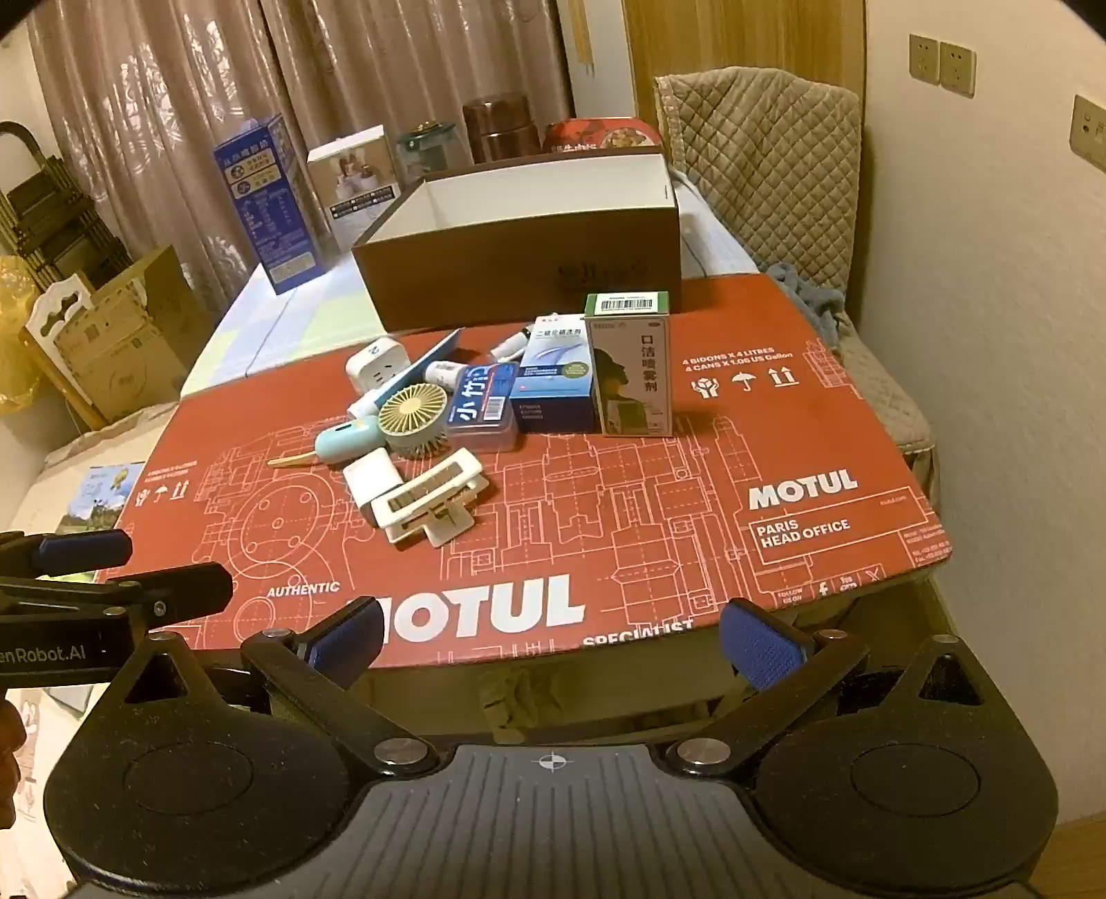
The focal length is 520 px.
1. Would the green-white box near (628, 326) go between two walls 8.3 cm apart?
yes
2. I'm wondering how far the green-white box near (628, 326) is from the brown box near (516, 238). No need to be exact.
The distance is about 21 cm.
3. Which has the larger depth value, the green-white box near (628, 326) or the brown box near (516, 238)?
The brown box, I'd say.
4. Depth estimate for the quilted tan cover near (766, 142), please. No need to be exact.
That's 73 cm.
